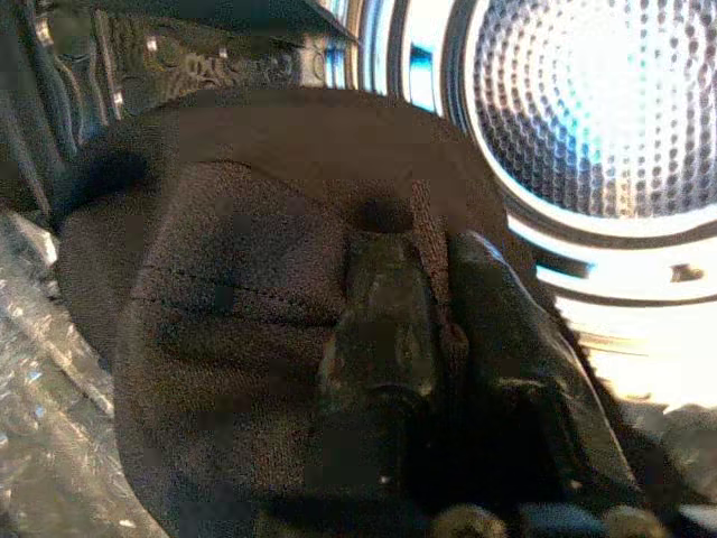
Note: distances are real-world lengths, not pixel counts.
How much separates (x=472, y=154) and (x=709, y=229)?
1.334 feet

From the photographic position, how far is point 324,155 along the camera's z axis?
105mm

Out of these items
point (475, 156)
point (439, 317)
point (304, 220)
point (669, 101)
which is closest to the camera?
point (439, 317)

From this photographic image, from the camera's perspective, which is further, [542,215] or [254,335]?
[542,215]

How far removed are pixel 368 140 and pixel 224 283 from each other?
51 millimetres

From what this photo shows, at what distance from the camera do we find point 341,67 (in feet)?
1.548

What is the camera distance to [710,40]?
386 millimetres

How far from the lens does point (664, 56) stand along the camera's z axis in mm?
401

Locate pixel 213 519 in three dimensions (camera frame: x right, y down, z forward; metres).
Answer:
(-0.022, 0.039, 0.069)

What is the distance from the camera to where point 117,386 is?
0.251 feet

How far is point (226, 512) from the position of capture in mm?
69

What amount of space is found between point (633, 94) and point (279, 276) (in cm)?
45.3

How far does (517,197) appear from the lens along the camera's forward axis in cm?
47.0

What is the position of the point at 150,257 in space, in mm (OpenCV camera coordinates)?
(-37, -1, 81)

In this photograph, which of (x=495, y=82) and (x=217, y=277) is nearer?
(x=217, y=277)

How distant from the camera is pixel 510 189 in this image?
47.2 centimetres

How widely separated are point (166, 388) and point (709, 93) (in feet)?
1.618

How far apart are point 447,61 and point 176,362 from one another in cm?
46.8

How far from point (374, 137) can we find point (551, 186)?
1.297 ft

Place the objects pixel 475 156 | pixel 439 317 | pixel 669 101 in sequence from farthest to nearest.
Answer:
pixel 669 101, pixel 475 156, pixel 439 317

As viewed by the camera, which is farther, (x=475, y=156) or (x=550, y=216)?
(x=550, y=216)

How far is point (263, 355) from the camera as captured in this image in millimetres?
81

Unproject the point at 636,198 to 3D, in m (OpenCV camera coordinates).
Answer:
(0.266, -0.061, 0.428)
